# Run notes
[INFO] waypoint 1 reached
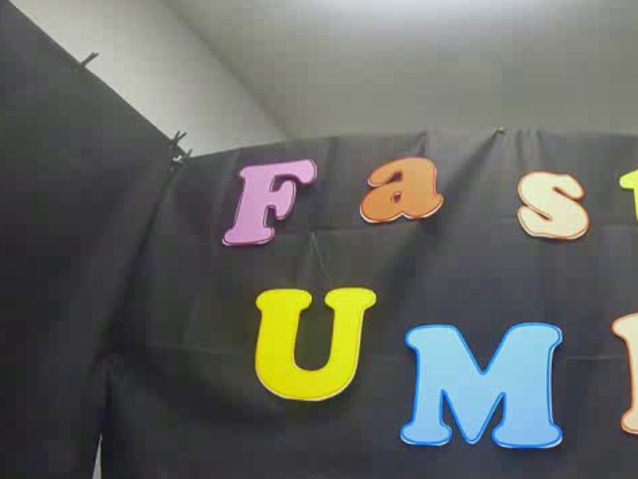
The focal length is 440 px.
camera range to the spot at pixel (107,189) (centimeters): 116
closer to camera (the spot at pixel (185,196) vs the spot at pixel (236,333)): spot at pixel (236,333)
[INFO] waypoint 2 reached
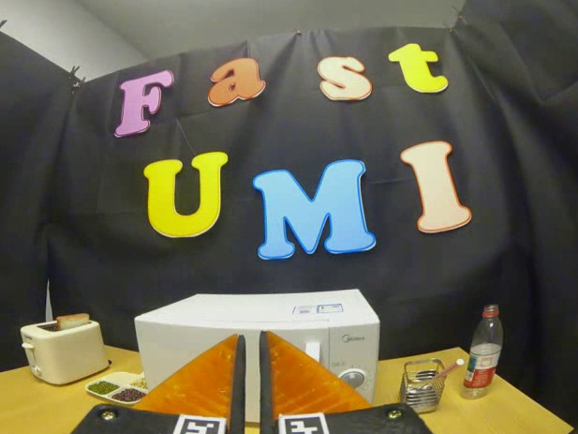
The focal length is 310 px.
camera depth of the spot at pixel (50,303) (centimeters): 81
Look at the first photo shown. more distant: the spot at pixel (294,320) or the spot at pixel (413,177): spot at pixel (413,177)
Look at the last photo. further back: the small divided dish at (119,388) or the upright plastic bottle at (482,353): small divided dish
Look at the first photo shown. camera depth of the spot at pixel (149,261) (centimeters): 119
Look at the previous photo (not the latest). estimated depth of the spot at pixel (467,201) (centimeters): 104
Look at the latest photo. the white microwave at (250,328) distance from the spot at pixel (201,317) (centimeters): 10
